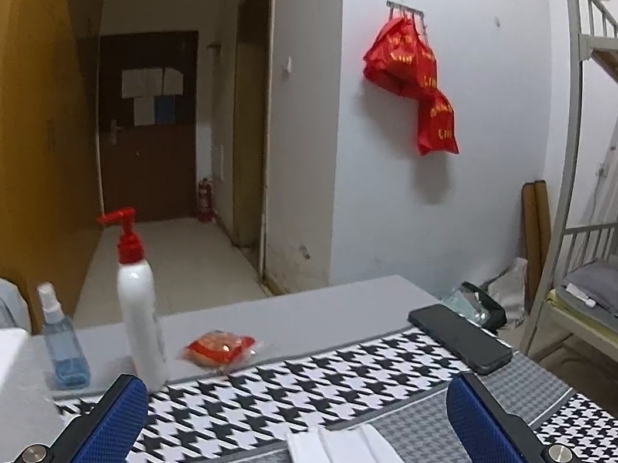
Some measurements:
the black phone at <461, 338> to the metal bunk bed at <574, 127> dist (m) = 1.101
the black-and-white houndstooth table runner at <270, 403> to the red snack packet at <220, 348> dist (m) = 0.095
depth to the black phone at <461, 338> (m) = 0.469
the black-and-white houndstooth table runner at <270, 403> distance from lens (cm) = 37.3
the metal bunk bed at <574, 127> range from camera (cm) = 94.3
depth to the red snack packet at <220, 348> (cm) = 42.4
